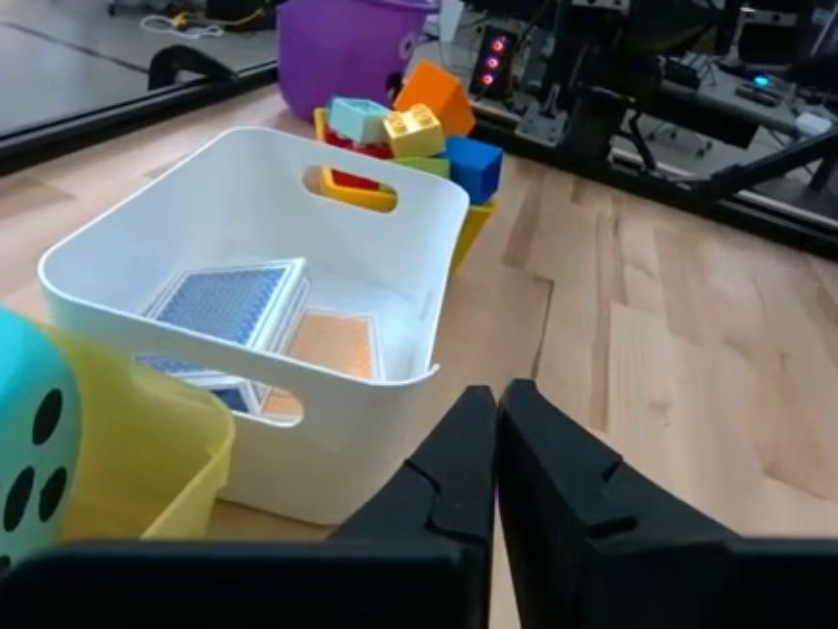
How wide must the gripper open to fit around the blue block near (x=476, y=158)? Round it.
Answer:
Roughly 3 centimeters
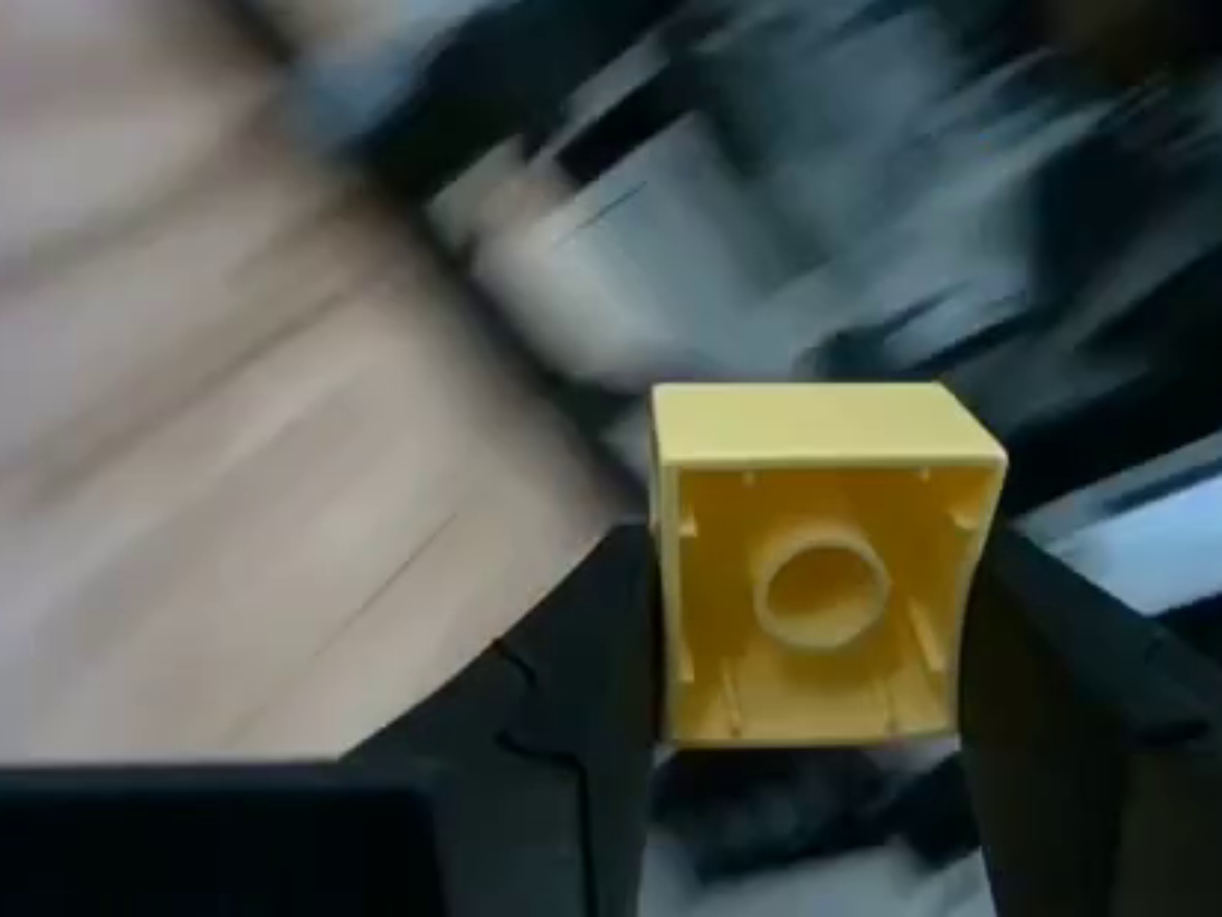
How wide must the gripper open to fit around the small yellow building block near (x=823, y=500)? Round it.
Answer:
Roughly 3 centimeters
